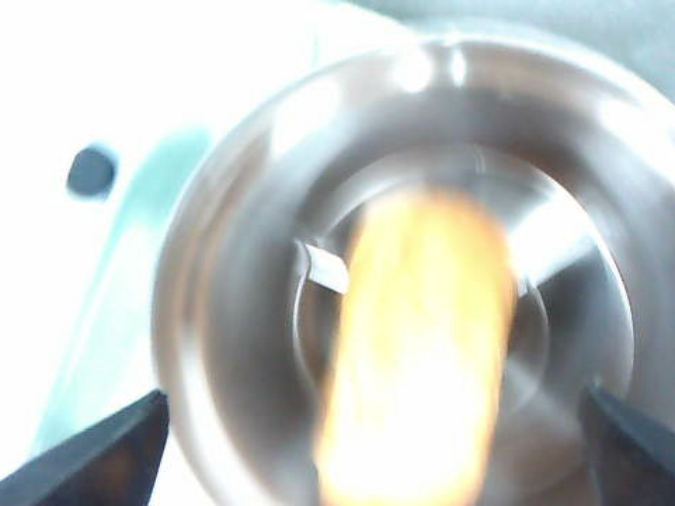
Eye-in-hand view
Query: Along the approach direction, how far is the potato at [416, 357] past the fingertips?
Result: 0.041 m forward.
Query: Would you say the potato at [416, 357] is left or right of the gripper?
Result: Right, no doubt.
